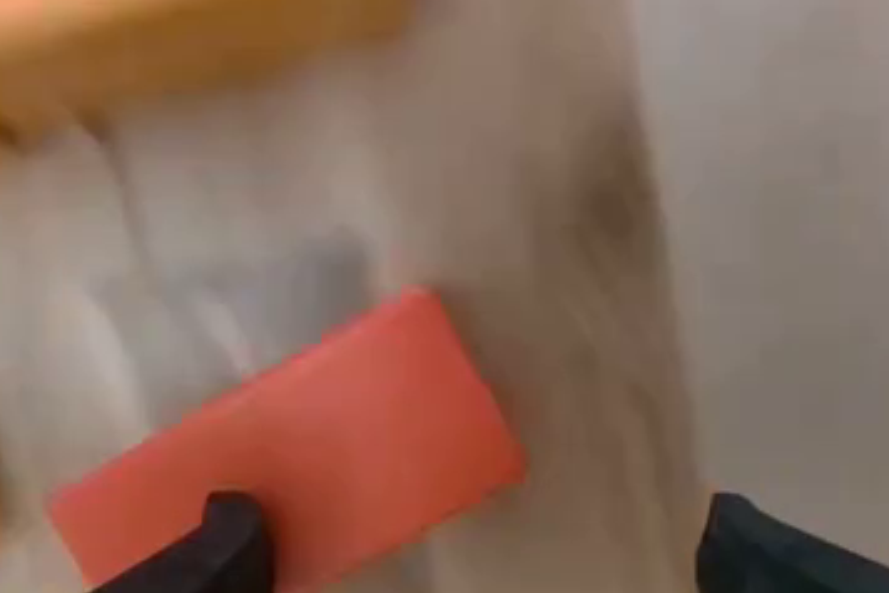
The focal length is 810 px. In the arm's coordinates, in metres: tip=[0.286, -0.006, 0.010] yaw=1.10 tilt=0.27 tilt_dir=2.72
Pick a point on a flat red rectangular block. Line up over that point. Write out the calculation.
Flat red rectangular block: at (315, 454)
Where the gripper would land: (482, 541)
Offset right in the image ≈ -0.020 m
Offset up in the image ≈ 0.013 m
Image right, in the arm's axes = (cos(yaw), sin(yaw)) = (cos(1.10), sin(1.10)) = (0.454, 0.891)
Image up, in the arm's axes = (-sin(yaw), cos(yaw)) = (-0.891, 0.454)
Move = offset right · image right + offset up · image up = -0.020 · (0.454, 0.891) + 0.013 · (-0.891, 0.454) = (-0.021, -0.012) m
Target = tip + move = (0.286, -0.006) + (-0.021, -0.012) = (0.265, -0.018) m
Distance to move = √((-0.021)² + (-0.012)²) = 0.024 m
Lined up already (within 0.02 m)? 0.024 ≥ 0.02, so no
